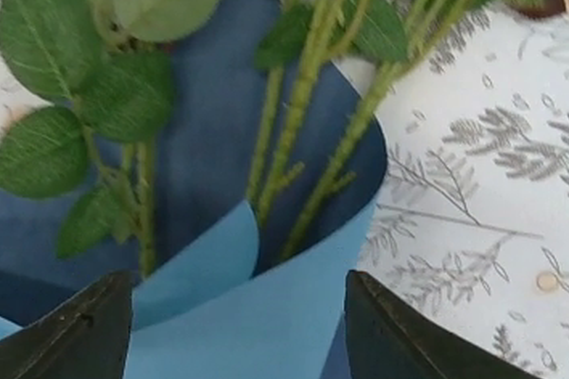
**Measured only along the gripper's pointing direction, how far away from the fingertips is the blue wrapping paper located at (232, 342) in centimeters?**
~0.9 cm

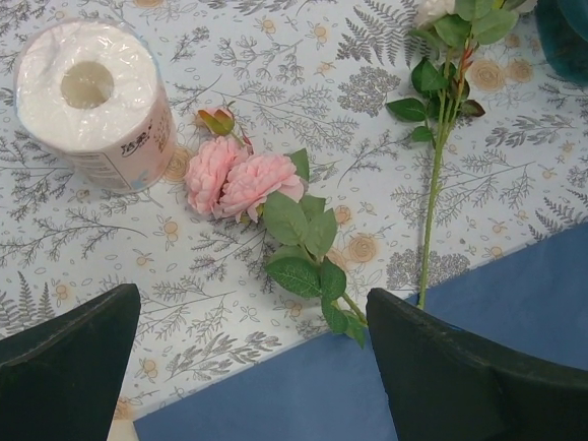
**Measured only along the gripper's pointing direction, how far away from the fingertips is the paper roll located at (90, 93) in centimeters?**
~20.0 cm

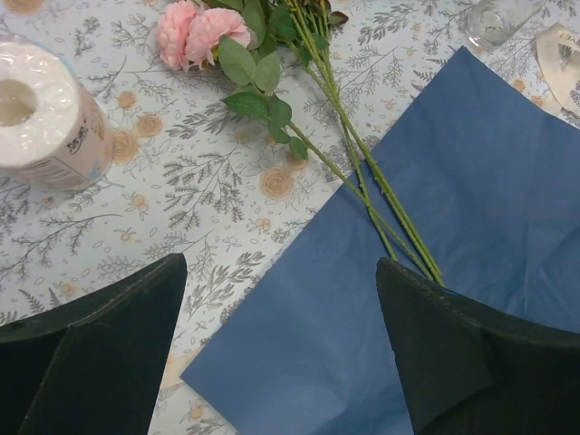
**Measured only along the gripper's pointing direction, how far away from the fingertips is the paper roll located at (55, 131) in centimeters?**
~15.5 cm

